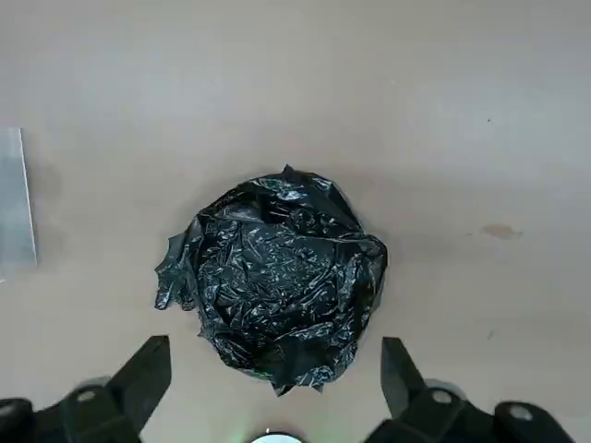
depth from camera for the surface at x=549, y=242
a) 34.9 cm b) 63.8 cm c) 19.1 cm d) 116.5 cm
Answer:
b
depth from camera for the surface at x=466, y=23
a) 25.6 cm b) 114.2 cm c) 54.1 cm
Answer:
c
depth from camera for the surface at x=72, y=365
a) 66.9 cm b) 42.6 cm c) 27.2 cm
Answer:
a
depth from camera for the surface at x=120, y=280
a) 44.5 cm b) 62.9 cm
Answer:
b
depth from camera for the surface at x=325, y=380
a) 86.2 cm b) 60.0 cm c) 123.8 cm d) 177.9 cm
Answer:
b
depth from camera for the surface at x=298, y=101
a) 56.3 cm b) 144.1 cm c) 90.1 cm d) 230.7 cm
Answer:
a
